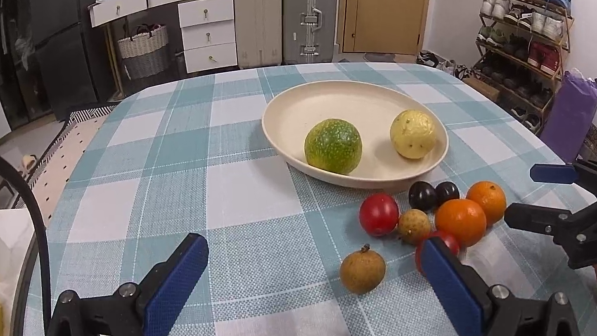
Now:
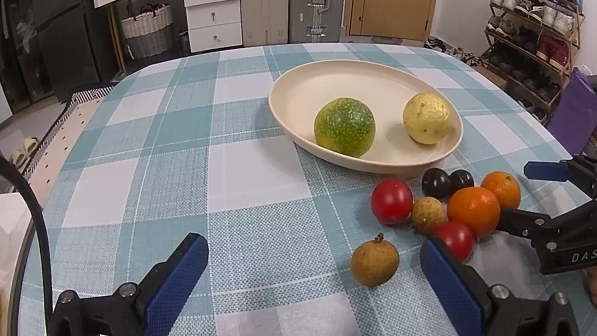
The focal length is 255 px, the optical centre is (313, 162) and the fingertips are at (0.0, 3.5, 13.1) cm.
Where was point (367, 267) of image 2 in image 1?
[354, 275]
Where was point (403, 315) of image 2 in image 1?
[392, 320]
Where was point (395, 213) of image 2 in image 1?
[382, 225]
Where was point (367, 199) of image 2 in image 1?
[356, 213]
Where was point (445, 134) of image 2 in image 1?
[431, 148]
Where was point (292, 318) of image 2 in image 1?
[286, 324]
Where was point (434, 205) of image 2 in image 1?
[419, 217]
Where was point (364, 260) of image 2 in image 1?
[351, 269]
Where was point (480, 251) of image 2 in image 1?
[467, 258]
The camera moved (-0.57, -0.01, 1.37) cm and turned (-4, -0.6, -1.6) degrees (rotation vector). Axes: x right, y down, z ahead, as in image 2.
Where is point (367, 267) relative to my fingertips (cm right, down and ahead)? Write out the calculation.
Match in image 1: (354, 275)
Lens distortion: too large to triangulate
Estimated depth ≈ 13.0 cm
Right of the camera ≈ 3.0 cm
Down from the camera ≈ 5.8 cm
From the fingertips = (right, down, depth) - fingertips = (3.0, 5.8, 13.0) - (0.0, 3.5, 13.1) = (3.0, 2.3, -0.1) cm
Between the fingers? no
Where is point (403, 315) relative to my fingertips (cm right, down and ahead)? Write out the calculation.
Match in image 1: (392, 320)
Lens distortion: large, but it has little effect on this depth
Corrected for the turn = (392, 320) rotated by (4, 0.6, 1.6) degrees = (388, 299)
Shift in y = 299 - 315 = -16 px
Pixels from centre = 299 - 162 = 137 px
Depth = (focal length · move down - pixels from centre · move ahead) / shift = (255 · (-0.01) - 137 · 1.37) / (-16) = (-2.55 - 187.69) / (-16) = -190.24 / (-16) = 11.9 cm
Right of the camera ≈ 5.1 cm
Down from the camera ≈ 8.7 cm
From the fingertips = (right, down, depth) - fingertips = (5.1, 8.7, 11.9) - (0.0, 3.5, 13.1) = (5.1, 5.2, -1.2) cm
Between the fingers? no
